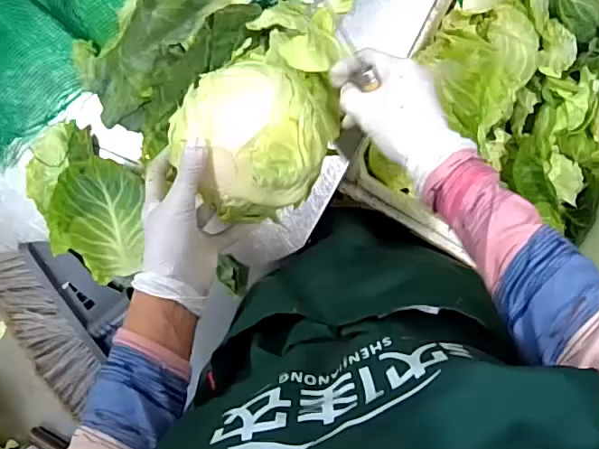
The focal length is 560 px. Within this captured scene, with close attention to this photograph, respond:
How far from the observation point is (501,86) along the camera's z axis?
69.6cm

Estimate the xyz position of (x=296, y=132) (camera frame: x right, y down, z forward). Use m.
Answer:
(-0.003, -0.074, 0.444)

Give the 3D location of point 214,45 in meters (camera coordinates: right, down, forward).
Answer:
(-0.082, -0.173, 0.514)

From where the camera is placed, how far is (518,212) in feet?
1.23

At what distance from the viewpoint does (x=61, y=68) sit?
573 millimetres

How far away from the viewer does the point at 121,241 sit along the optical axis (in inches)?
23.54

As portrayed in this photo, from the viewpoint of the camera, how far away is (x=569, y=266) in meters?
0.35

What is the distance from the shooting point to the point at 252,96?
1.437 feet

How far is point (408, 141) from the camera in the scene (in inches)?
16.23

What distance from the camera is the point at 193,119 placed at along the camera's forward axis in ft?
1.48

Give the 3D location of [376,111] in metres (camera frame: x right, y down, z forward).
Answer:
(0.061, -0.087, 0.426)

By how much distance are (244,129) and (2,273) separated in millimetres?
373

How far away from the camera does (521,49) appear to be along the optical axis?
28.47 inches
